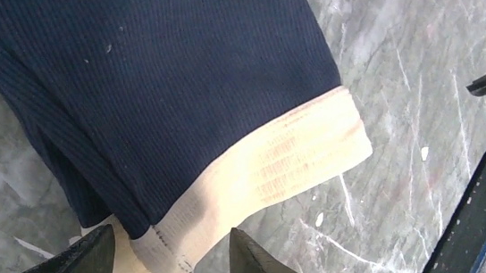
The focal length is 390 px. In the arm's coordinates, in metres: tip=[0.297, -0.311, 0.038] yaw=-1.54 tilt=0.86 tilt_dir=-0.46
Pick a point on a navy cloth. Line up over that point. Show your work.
Navy cloth: at (141, 65)
Spot straight below the gripper: (165, 232)
Offset right in the picture ≈ -0.009 m
Offset up in the picture ≈ 0.064 m
Picture right, in the arm's axes = (cos(yaw), sin(yaw)) = (cos(-1.54), sin(-1.54)) = (0.031, -1.000)
Picture up, in the arm's axes = (-sin(yaw), cos(yaw)) = (1.000, 0.031)
Move = offset right × picture right + offset up × picture up = -0.009 × (0.031, -1.000) + 0.064 × (1.000, 0.031) = (0.064, 0.011) m
New position = tip + move = (0.297, -0.311) + (0.064, 0.011) = (0.361, -0.300) m
Length of the move = √(0.064² + 0.011²) = 0.065 m
Lined up to begin with (within 0.02 m)? 0.065 ≥ 0.02, so no
